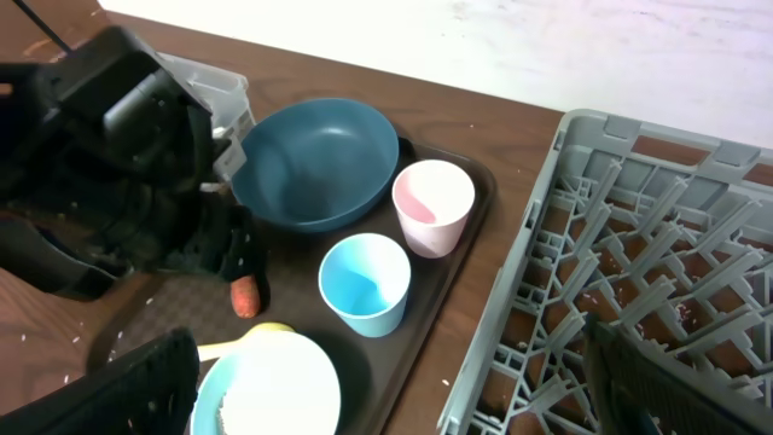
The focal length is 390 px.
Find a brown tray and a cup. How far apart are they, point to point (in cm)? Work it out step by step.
Brown tray: at (189, 303), depth ≈ 41.5 cm
Cup: at (366, 266), depth ≈ 36.3 cm
Difference across the image ≈ 19.7 cm
Depth difference = 41.5 − 36.3 = 5.2 cm
Total distance = √(difference across the image² + depth difference²) = √(19.7² + 5.2²) = 20.4 cm
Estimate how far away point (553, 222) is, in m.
0.42
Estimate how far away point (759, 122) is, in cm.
43.3
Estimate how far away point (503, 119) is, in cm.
53.2
